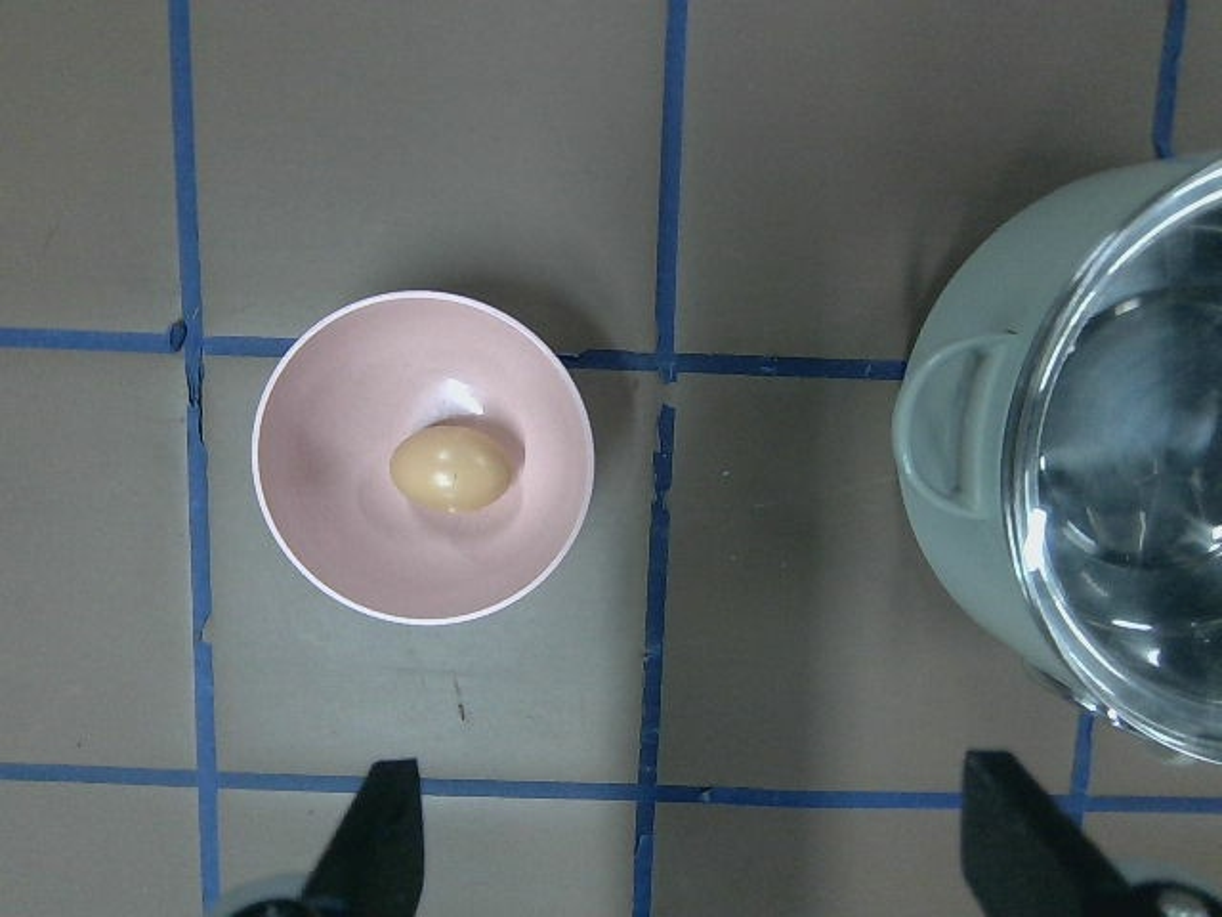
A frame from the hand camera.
Drag the pink bowl @ (333, 507) horizontally toward the nearest side edge of the frame. Which of its sides is at the back, left or right?
a: right
b: left

a

If the pink bowl @ (333, 507) were pushed a little toward the right edge of the frame, would it get farther from the centre?
a: no
b: yes

a

